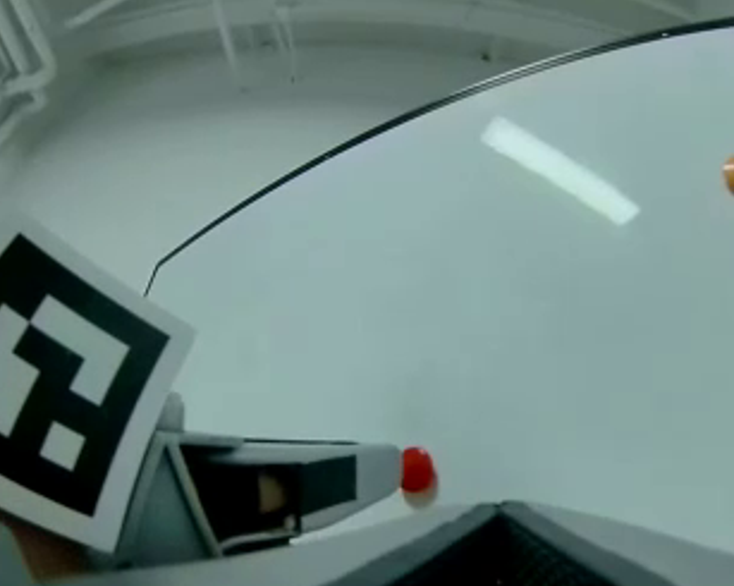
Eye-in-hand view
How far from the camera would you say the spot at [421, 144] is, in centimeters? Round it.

The spot at [421, 144] sits about 40 centimeters away.

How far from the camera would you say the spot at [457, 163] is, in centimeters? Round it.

The spot at [457, 163] sits about 34 centimeters away.

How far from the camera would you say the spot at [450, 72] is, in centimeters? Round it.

The spot at [450, 72] sits about 182 centimeters away.

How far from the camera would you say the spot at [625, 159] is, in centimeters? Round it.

The spot at [625, 159] sits about 22 centimeters away.

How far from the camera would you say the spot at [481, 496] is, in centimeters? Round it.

The spot at [481, 496] sits about 19 centimeters away.

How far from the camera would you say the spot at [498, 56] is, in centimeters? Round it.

The spot at [498, 56] sits about 188 centimeters away.

